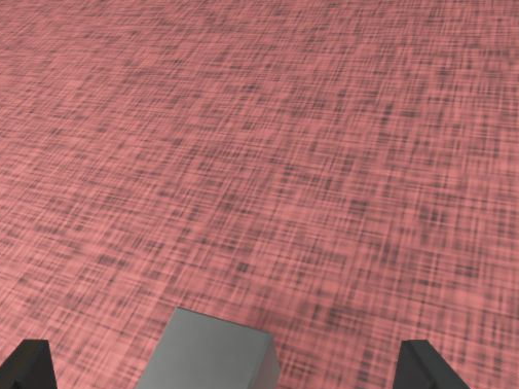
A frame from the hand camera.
To aim at the cube at (210, 384), where should the TCP go, across and up or down?
0.2 inches left, 0.7 inches down
Which way to pixel (490, 132) from the tool tip, left or right?
A. left B. right
B
How far away from the fingertips is pixel (262, 340)?
A. 0.6 inches B. 0.3 inches C. 1.2 inches D. 0.2 inches
C
